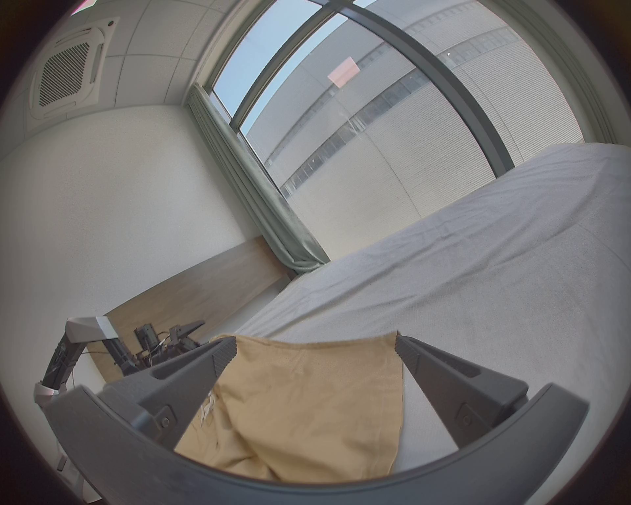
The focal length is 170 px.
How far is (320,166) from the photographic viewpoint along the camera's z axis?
1.142 meters

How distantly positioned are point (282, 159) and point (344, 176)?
55.0 centimetres

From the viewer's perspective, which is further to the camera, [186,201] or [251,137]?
[251,137]

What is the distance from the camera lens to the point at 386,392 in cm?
16.2

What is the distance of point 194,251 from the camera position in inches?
40.12

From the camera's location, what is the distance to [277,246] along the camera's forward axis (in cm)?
131.2

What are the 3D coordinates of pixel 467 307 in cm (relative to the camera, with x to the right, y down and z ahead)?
(22.4, 8.1, 19.2)

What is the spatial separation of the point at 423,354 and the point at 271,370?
13.36 inches

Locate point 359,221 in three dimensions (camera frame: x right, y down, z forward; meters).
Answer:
(0.302, -0.213, 1.154)

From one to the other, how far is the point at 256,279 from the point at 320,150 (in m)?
1.040

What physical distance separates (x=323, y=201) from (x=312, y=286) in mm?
661

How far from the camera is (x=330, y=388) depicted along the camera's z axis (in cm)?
21.1

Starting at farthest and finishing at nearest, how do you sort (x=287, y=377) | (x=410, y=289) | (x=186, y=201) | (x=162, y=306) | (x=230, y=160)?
(x=230, y=160) > (x=186, y=201) > (x=162, y=306) > (x=410, y=289) > (x=287, y=377)

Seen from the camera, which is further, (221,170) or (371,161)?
(221,170)

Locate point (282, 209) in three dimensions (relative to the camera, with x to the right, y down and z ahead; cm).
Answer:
(-25.8, -32.6, 126.1)

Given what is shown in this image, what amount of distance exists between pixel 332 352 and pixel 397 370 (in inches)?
5.49

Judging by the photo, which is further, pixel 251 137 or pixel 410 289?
pixel 251 137

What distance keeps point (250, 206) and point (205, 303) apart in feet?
2.698

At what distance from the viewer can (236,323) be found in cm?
99.2

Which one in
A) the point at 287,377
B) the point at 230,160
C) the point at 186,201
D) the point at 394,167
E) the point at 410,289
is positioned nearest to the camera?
the point at 287,377

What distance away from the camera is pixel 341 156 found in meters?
1.048

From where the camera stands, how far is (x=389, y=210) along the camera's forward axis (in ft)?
3.365

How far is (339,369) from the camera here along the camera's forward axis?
244 mm
